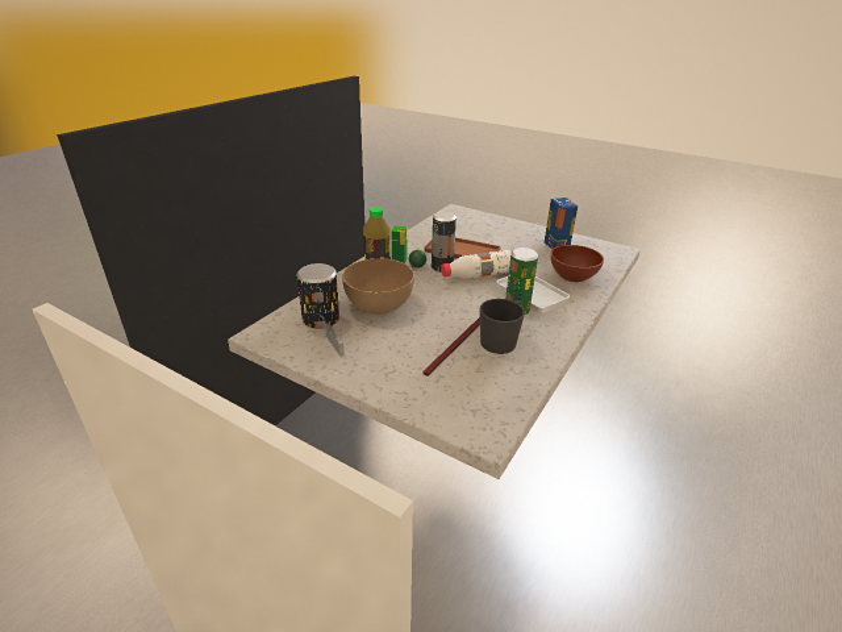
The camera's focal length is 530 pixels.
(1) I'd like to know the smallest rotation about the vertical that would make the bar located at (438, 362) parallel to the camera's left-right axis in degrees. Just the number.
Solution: 57
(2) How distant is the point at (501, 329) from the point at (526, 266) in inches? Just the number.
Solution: 6.1
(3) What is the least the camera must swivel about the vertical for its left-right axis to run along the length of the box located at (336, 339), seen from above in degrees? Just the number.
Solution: 61
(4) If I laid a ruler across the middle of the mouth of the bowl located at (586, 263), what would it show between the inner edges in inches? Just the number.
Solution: 4.4
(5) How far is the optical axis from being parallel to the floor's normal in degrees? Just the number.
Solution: 57
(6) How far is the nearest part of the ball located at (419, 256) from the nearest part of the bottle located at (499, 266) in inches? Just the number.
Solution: 2.1
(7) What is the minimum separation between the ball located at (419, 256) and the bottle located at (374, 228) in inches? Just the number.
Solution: 1.7
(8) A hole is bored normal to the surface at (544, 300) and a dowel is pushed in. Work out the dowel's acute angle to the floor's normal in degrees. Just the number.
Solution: 5
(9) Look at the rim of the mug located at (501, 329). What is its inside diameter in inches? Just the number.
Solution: 2.9
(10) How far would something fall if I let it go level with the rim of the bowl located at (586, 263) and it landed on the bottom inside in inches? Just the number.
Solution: 1.9
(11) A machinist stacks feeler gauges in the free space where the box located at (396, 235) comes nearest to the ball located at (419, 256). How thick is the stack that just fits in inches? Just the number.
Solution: 0.5
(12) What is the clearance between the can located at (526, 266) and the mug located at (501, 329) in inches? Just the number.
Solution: 1.1
